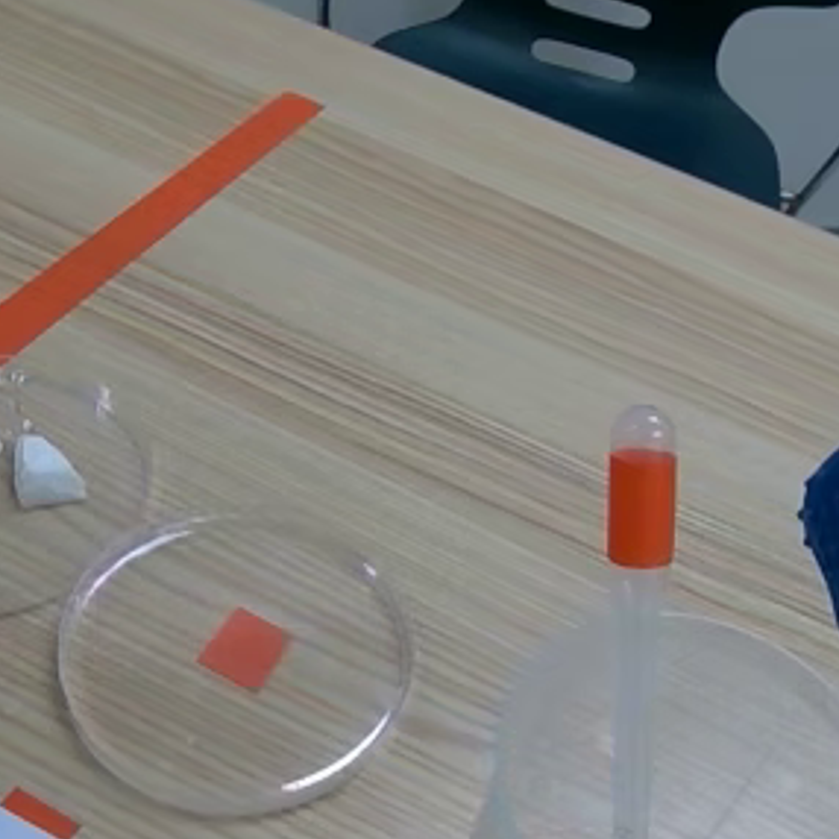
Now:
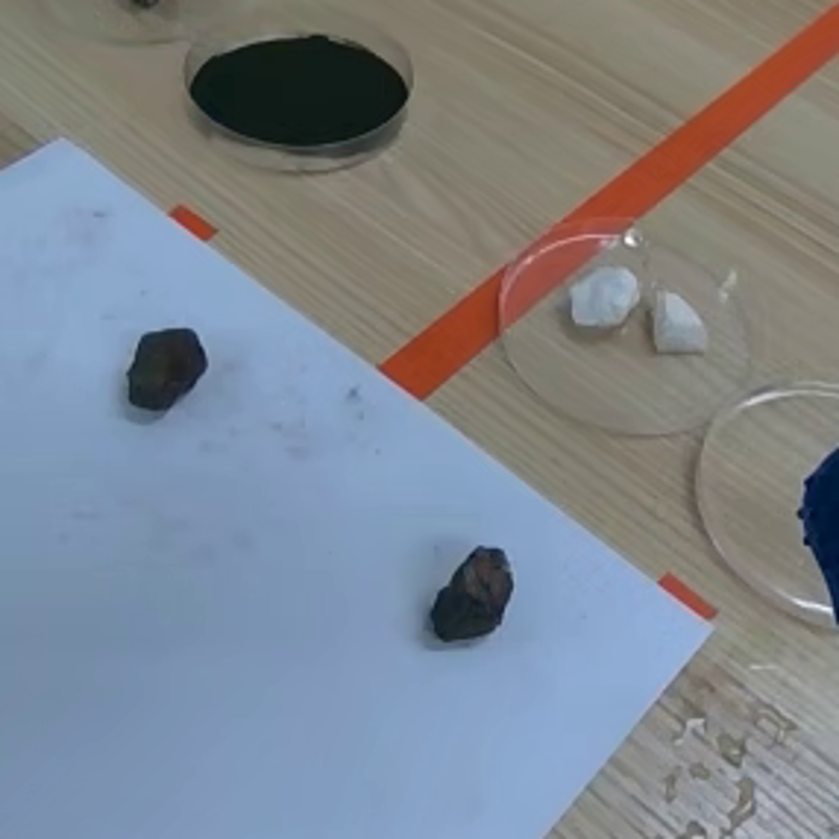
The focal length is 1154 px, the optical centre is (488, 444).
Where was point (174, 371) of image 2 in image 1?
out of view
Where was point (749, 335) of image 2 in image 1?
[145, 472]
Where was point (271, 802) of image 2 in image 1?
out of view
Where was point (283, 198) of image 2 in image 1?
out of view
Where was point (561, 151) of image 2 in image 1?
out of view
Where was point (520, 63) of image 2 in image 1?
out of view
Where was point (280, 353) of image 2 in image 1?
out of view
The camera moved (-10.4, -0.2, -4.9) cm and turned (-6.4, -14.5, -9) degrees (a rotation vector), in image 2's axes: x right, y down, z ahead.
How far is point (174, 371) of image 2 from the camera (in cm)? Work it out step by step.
Same point in image 1: out of view, so can't triangulate
Depth ≈ 35.6 cm
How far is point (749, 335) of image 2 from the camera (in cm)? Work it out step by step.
Same point in image 1: (145, 472)
Lens distortion: small
With the camera's turn undone = (145, 472) rotated by (6.4, 14.5, 9) degrees = (455, 314)
Shift in x = 455 - 749 = -294 px
Pixels from centre = 455 - 488 = -33 px
Depth = (focal length * move right - pixels from centre * move ahead) / shift = (1154 * (-10.4) - (-33) * (-4.9)) / (-294) = (-12001.6 - 161.7) / (-294) = -12163.3 / (-294) = 41.4 cm
